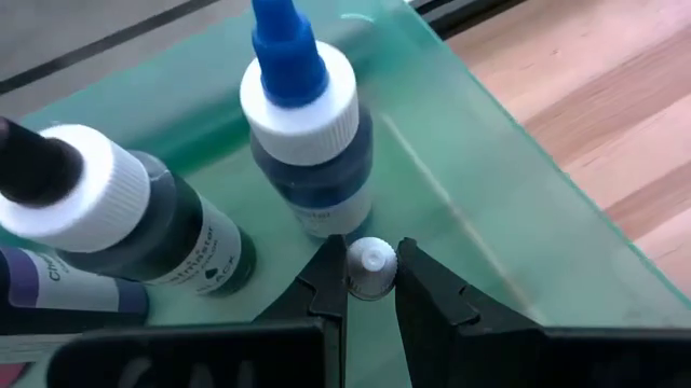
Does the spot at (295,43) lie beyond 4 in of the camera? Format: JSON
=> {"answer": false}
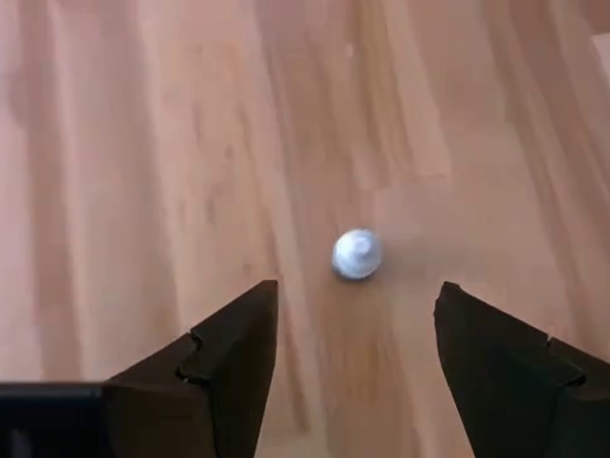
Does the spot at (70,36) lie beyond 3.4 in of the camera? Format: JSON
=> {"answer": true}
